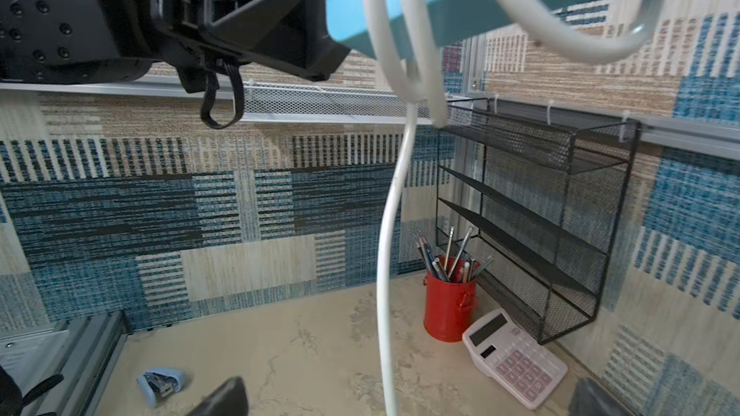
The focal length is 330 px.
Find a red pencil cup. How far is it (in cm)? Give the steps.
Location: (450, 298)
Edge pixels: (425, 307), (474, 307)
Apparent size = 474 − 425 = 49 px
Physical size ≈ 8.7 cm
Distance = focal length × physical size ÷ apparent size = 330 × 8.7 ÷ 49 = 58.6 cm
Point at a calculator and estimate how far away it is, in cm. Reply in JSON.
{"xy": [509, 356], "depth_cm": 55.2}
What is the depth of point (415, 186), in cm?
81.5
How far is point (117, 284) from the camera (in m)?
0.623
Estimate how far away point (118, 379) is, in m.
0.500
